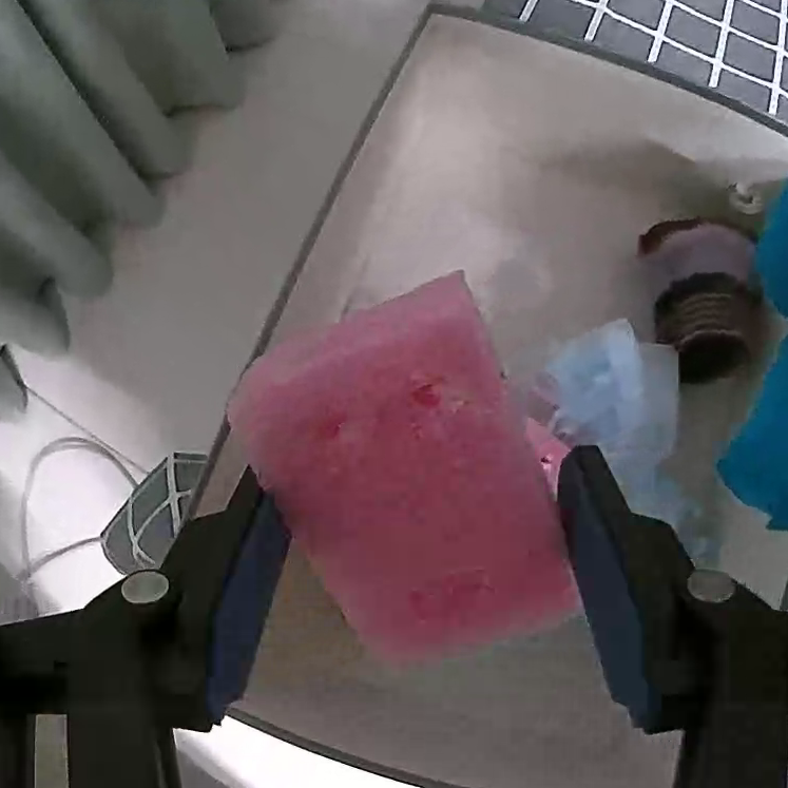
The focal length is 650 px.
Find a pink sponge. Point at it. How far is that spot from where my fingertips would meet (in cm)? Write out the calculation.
Where the fingertips would meet: at (424, 468), depth ≈ 13.1 cm
Pink sponge: at (380, 429), depth ≈ 10.2 cm
Forward = object depth - fingertip depth = 10.2 - 13.1 = -2.9 cm
Right of the fingertips ≈ -0.7 cm
Down from the fingertips ≈ -1.4 cm
Total distance = sqrt(forward^2 + right^2 + down^2) = sqrt((-2.9)^2 + (-0.7)^2 + (-1.4)^2) = 3.3 cm
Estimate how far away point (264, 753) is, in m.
0.686
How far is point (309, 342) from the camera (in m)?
0.106
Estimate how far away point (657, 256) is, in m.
0.293
